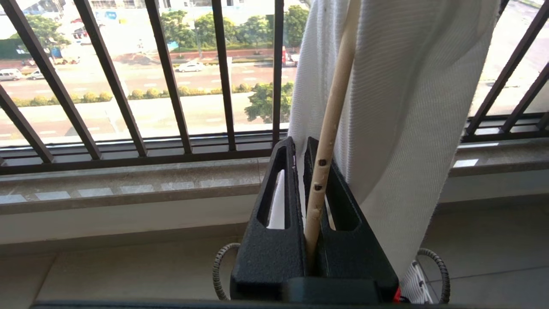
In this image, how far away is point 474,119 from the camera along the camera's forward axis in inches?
36.41

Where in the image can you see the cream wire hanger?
(332, 107)
